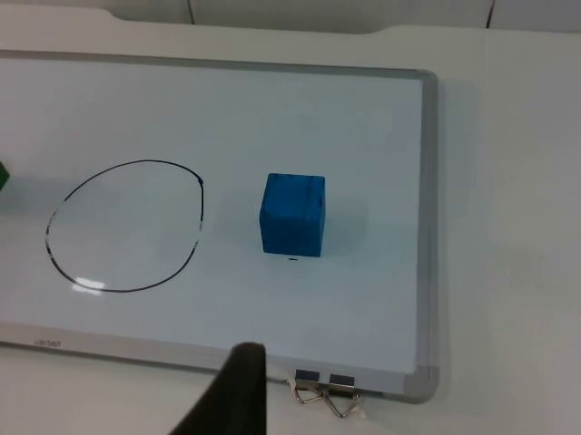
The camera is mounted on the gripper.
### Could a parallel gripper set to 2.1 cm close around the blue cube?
no

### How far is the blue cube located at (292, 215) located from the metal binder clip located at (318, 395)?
13.6 cm

